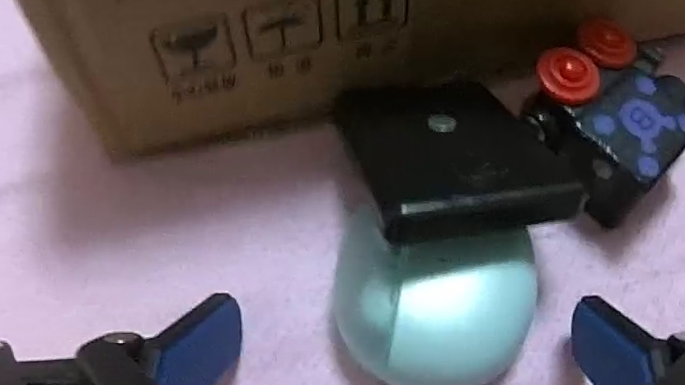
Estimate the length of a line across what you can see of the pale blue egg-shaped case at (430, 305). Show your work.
Real size ≈ 4.9 cm
Edge pixels: (332, 291), (532, 320)
Size in pixels = √((532 - 332)² + (320 - 291)²) = 202 px
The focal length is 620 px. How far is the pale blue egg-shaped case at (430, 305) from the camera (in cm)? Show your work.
Distance from the camera = focal length · real size / size in pixels = 620 · 4.9 / 202 = 15.0 cm
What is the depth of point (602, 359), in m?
0.122
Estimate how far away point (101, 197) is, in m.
0.170
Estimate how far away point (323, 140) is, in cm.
18.7
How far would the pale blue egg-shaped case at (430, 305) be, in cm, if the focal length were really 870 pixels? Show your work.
Distance from the camera = focal length · real size / size in pixels = 870 · 4.9 / 202 = 21.1 cm
